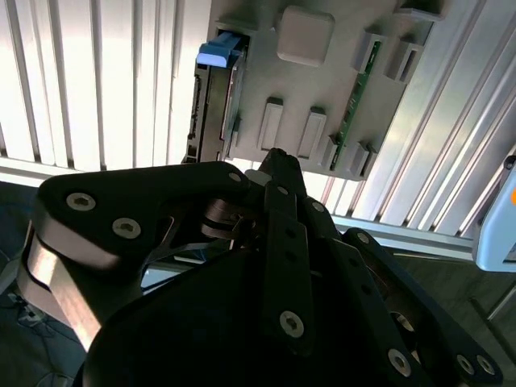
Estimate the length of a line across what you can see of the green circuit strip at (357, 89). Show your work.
True span ≈ 13.1 cm
Opposite edges: (329, 168), (375, 42)
Span in the image = √((375 − 329)² + (168 − 42)²) = 134 px
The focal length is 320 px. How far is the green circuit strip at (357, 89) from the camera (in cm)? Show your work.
Depth = focal length × true span ÷ span in the image = 320 × 13.1 ÷ 134 = 31.3 cm
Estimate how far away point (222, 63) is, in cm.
17.7
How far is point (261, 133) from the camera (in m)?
0.351
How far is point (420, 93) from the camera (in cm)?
33.7
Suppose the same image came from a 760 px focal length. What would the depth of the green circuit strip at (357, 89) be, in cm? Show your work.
Depth = focal length × true span ÷ span in the image = 760 × 13.1 ÷ 134 = 74.3 cm
